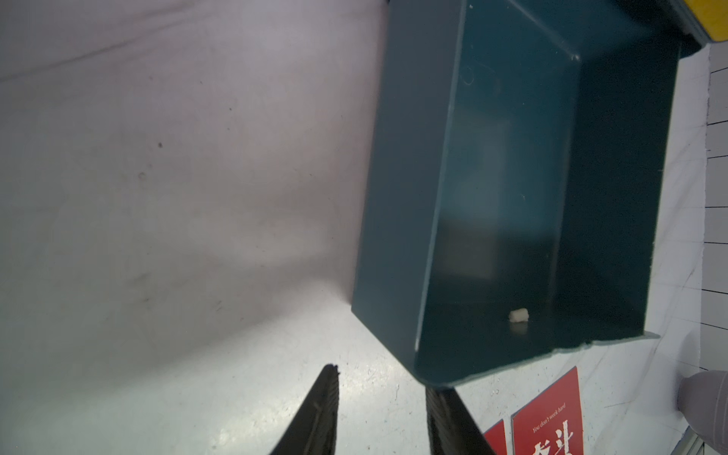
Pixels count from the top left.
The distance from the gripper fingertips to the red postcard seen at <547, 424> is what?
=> Estimated at 0.228 m.
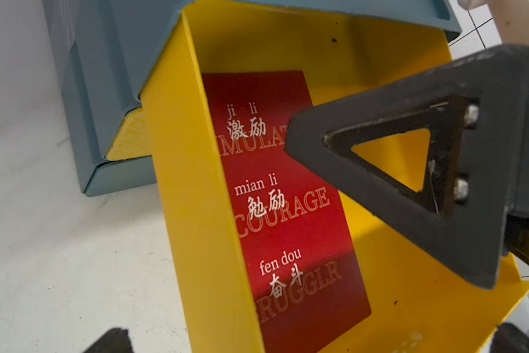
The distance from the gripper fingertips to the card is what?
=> Estimated at 0.092 m.
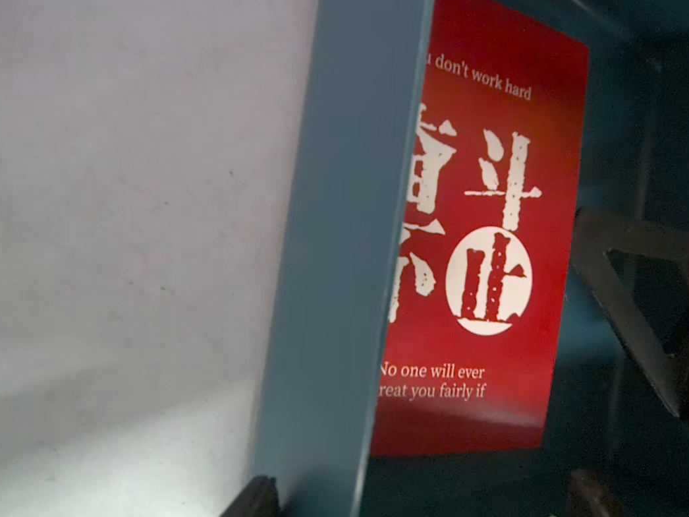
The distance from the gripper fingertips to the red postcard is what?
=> Estimated at 0.076 m.
